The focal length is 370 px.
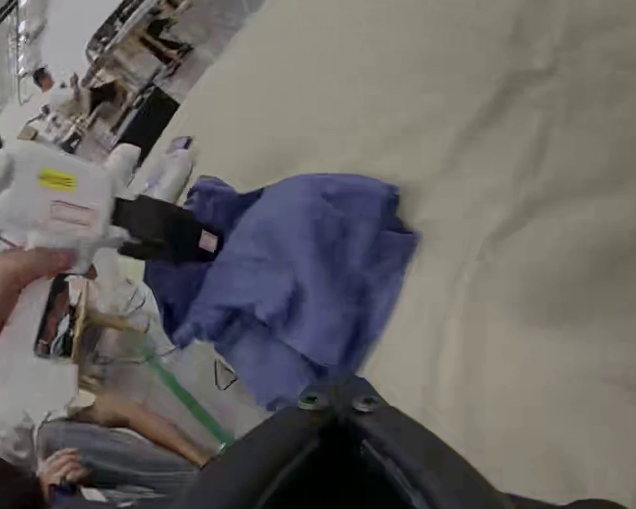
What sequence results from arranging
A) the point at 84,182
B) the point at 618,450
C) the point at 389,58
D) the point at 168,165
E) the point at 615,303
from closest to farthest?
the point at 618,450, the point at 615,303, the point at 84,182, the point at 389,58, the point at 168,165

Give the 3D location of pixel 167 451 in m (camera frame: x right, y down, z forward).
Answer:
(-0.330, 0.435, 0.699)

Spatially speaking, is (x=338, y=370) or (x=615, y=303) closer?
(x=615, y=303)

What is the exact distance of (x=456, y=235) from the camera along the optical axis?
0.864 ft

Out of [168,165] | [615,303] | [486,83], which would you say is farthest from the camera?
[168,165]

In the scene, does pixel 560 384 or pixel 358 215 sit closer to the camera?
pixel 560 384

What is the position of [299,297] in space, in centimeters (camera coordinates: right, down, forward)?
(-1.3, 3.1, 26.4)

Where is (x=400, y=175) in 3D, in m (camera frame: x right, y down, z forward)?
(0.074, -0.071, 0.321)

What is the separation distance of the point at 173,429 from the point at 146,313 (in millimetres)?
873

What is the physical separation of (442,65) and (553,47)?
121 millimetres

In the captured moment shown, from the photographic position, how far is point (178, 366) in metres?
1.220

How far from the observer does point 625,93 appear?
0.206 metres

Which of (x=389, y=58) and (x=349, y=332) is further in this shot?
(x=389, y=58)

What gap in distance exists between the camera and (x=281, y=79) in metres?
0.560

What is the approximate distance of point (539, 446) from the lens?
0.174 meters

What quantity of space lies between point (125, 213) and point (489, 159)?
11.46 inches

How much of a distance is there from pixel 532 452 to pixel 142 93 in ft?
6.711

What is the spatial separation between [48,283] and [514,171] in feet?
1.172

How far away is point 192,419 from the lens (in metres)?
1.081

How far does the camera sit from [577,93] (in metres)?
0.235

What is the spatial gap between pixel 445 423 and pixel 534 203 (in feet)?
0.537

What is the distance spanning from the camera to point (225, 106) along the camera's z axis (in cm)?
65.5

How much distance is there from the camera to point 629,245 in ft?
0.581
